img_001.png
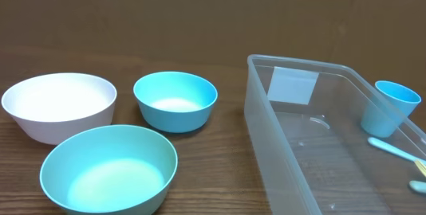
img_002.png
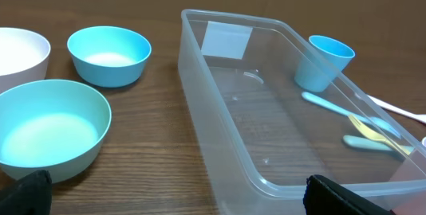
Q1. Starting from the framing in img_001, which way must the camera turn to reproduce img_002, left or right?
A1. Right.

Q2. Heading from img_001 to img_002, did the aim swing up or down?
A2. Down.

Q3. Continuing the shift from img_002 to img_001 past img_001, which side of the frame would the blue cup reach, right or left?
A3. Right.

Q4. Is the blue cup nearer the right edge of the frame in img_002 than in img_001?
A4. No.

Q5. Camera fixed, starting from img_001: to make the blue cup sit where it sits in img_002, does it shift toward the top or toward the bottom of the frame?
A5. Toward the top.

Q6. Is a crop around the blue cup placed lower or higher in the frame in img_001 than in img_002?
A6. Lower.

